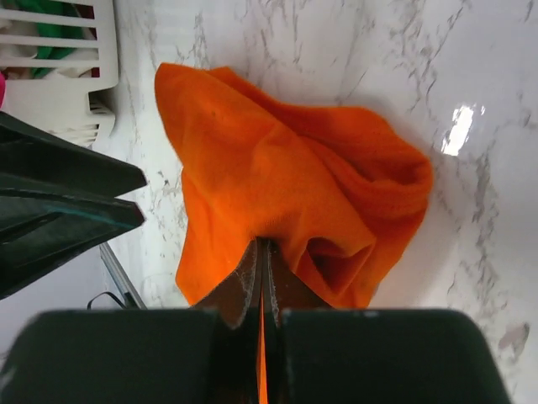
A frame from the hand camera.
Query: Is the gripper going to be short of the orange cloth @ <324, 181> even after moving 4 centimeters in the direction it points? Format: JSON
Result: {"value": false}
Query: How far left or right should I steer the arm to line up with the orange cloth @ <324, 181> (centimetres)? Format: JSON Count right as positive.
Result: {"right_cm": 2.7}
